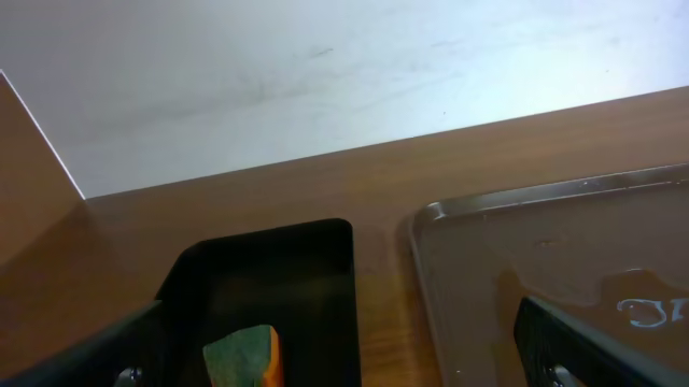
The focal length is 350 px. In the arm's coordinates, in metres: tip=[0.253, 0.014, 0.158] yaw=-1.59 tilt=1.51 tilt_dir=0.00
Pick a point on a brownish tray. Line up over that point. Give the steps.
Brownish tray: pixel (577, 242)
Spot straight below the gripper: below the picture
Gap right in the picture ≈ 0.191 m
Gap up in the picture ≈ 0.199 m
Picture right, in the arm's axes = (cos(yaw), sin(yaw)) = (cos(-1.59), sin(-1.59)) = (-0.019, -1.000)
Picture up, in the arm's axes = (-sin(yaw), cos(yaw)) = (1.000, -0.019)
Move = gap right × picture right + gap up × picture up = 0.191 × (-0.019, -1.000) + 0.199 × (1.000, -0.019) = (0.195, -0.195) m
Target = tip + move = (0.253, 0.014) + (0.195, -0.195) = (0.448, -0.181) m
Distance to move = √(0.195² + (-0.195)²) = 0.276 m
Lined up before moving (within 0.02 m)? 0.276 ≥ 0.02, so no
